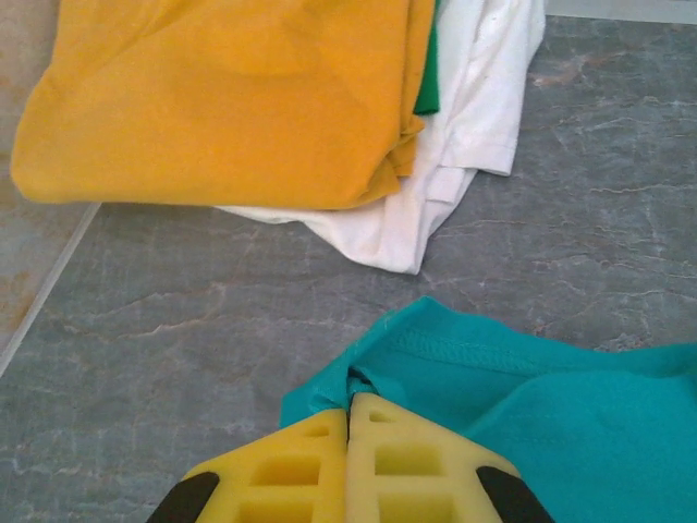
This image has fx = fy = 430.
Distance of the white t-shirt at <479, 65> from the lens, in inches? Close to 9.7in.
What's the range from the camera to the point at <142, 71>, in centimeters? 24.3cm from the camera.
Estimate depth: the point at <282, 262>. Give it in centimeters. Approximately 25.6cm.
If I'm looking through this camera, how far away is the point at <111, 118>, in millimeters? Depth: 244mm.
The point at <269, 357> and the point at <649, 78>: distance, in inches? Just about 10.6in.
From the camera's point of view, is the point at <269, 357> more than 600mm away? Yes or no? no
